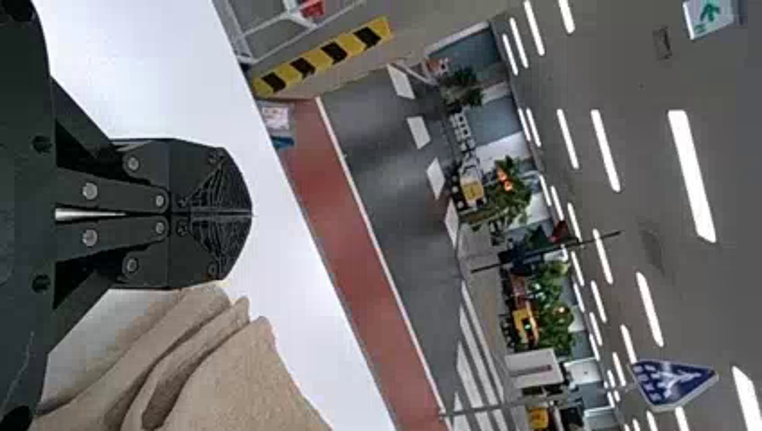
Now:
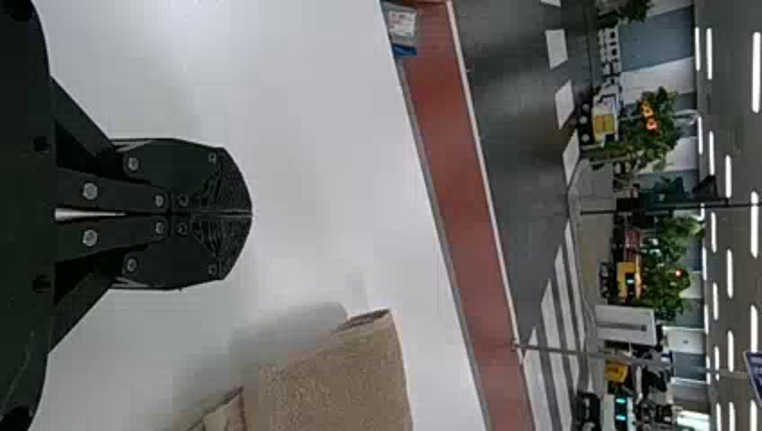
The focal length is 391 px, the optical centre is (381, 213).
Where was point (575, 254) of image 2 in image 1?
[476, 311]
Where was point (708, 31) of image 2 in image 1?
[528, 110]
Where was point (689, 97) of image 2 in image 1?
[529, 161]
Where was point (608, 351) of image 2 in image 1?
[526, 398]
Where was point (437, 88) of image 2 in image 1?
[319, 174]
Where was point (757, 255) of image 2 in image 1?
[612, 282]
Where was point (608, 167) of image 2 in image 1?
[484, 227]
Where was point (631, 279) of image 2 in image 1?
[528, 324]
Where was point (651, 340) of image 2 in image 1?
[558, 377]
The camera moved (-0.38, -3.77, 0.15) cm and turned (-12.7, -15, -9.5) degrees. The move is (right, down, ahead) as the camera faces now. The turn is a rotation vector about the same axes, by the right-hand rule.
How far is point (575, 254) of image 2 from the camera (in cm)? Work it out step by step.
Same point in image 1: (476, 311)
Lens distortion: small
Without the rotation = (476, 311) rotated by (12.7, 15, 9.5) degrees = (576, 251)
Shift in y = 251 − 254 = -3 px, too small to triangulate
Depth by eye ≈ 652.2 cm
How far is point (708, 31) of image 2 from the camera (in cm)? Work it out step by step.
Same point in image 1: (528, 110)
Lens distortion: small
Without the rotation = (528, 110) rotated by (12.7, 15, 9.5) degrees = (711, 27)
Shift in y = 27 − 31 = -4 px, too small to triangulate
Depth by eye ≈ 981.9 cm
